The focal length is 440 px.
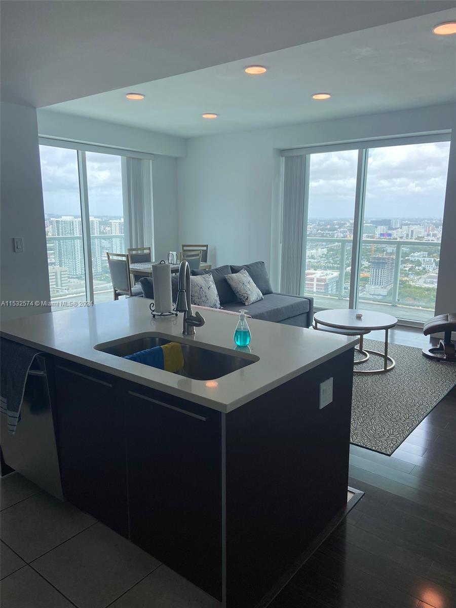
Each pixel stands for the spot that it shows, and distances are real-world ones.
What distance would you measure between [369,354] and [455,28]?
291 centimetres

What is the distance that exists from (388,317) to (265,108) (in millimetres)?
2847

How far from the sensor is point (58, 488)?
2.18 m

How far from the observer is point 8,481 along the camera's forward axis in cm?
244

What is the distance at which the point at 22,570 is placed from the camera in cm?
182

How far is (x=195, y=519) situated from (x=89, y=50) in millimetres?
2543

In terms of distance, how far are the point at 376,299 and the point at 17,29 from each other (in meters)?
5.17

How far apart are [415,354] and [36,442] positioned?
3832mm

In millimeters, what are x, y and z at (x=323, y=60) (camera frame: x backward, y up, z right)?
(-3539, 1960, 763)

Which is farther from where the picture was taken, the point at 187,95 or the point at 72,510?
the point at 187,95

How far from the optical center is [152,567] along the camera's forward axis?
1.83m

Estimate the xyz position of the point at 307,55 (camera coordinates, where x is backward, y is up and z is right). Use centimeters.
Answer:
(-343, 194, 62)

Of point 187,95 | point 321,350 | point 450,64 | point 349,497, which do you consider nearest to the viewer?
point 321,350

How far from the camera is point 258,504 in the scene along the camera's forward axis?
1599 millimetres

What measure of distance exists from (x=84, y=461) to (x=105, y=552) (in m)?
0.39

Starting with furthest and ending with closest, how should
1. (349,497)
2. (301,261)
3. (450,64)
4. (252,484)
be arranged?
1. (301,261)
2. (450,64)
3. (349,497)
4. (252,484)

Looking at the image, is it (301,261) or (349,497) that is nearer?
(349,497)

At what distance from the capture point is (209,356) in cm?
209

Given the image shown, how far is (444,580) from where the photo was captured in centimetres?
175

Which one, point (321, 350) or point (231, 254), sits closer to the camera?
point (321, 350)

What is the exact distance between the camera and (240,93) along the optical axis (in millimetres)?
4590

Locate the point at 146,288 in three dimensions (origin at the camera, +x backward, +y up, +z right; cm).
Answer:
(-425, 15, -78)

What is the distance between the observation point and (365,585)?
1.73 metres
